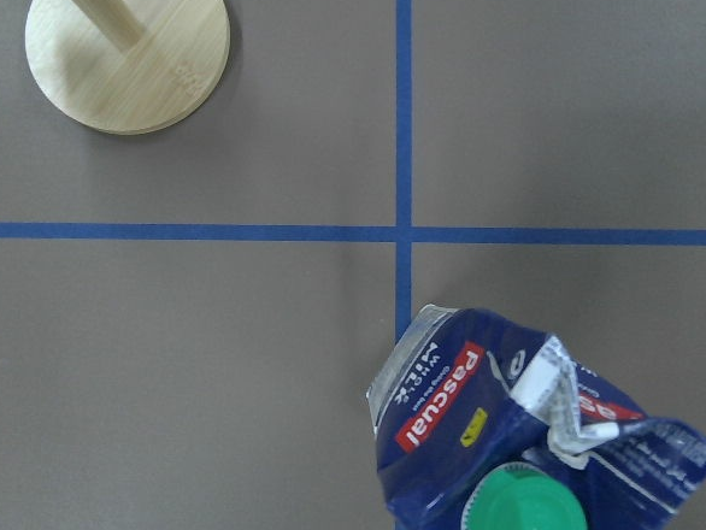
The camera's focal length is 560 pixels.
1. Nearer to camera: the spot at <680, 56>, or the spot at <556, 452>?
The spot at <556, 452>.
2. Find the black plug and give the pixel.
Can't see any black plug.
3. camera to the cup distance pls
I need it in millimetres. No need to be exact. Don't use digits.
Not visible.
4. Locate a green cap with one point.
<527, 516>
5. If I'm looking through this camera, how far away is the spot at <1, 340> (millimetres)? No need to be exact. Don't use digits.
Three hundred forty-six millimetres.
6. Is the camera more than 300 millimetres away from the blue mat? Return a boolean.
Not visible.
